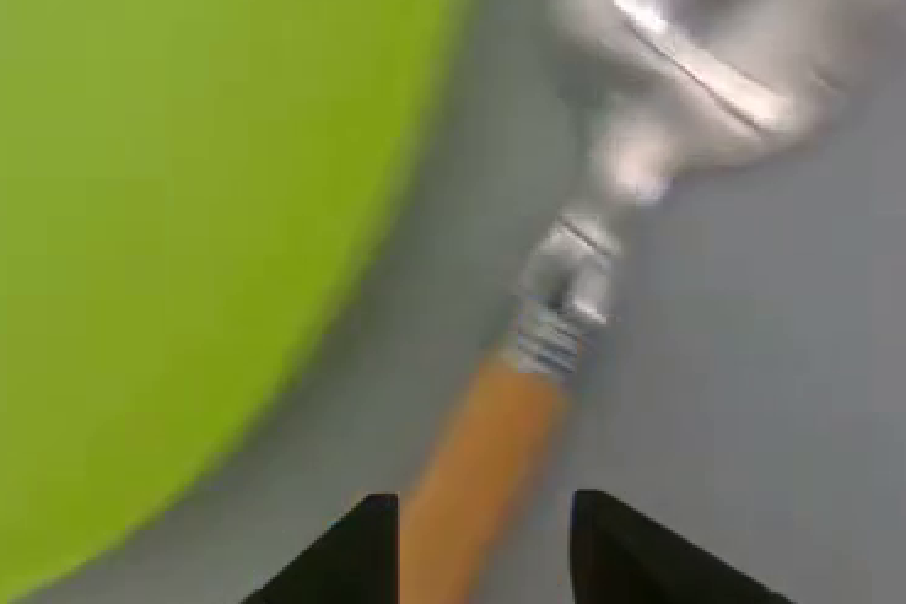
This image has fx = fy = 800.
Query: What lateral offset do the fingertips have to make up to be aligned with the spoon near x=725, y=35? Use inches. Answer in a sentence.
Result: Laterally, the spoon near x=725, y=35 lies away from the gripper tips by 1.4 inches to the right.
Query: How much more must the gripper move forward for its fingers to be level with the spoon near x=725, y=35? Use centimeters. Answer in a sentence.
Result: The approach-axis offset between the TCP and the spoon near x=725, y=35 is 2.8 centimeters.
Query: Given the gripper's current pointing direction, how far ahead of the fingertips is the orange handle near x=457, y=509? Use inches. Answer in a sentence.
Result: Looking down the gripper's axis, the fingertips are behind the orange handle near x=457, y=509 by 0.6 inches.
